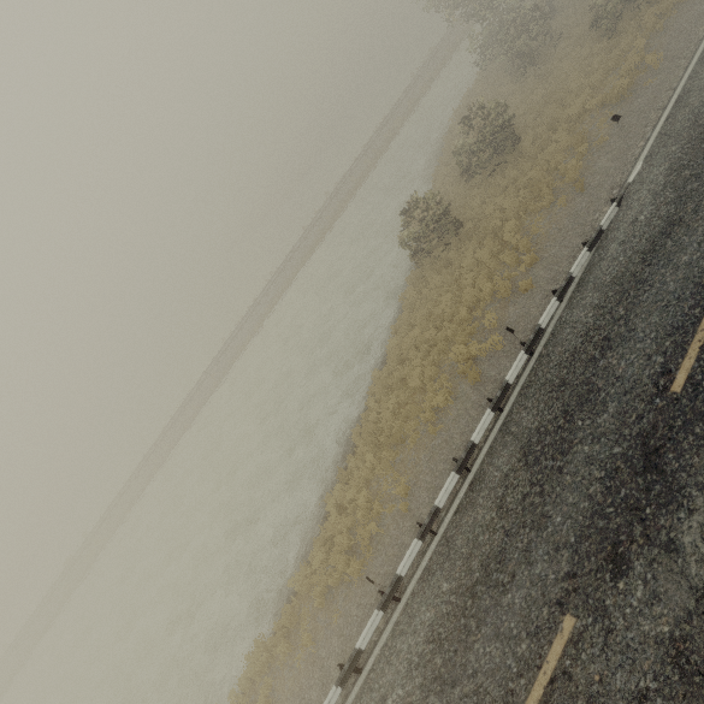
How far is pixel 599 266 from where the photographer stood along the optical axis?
39.1 feet

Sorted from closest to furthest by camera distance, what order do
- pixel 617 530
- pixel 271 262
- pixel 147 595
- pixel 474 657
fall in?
pixel 617 530 → pixel 474 657 → pixel 147 595 → pixel 271 262

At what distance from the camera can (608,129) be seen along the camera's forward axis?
15.6 metres

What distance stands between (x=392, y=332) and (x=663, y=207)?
34.7 feet

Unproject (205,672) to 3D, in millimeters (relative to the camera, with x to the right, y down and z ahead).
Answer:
(-5996, 13009, 15479)

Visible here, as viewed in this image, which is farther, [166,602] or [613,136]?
[166,602]

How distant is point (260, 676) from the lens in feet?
41.8

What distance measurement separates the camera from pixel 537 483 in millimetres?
9535

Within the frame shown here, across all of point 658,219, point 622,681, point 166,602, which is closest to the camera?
point 622,681

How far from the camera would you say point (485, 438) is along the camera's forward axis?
11538 mm

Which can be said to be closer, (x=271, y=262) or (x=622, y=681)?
(x=622, y=681)

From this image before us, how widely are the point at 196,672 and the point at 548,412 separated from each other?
17.5 metres

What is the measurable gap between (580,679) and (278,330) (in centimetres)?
2901

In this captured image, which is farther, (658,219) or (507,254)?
(507,254)

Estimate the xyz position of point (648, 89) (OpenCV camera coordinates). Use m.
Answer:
(11.41, -10.14, 15.20)

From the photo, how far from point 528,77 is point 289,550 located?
2933 cm

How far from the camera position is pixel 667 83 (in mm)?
14608

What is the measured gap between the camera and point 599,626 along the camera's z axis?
7247 mm
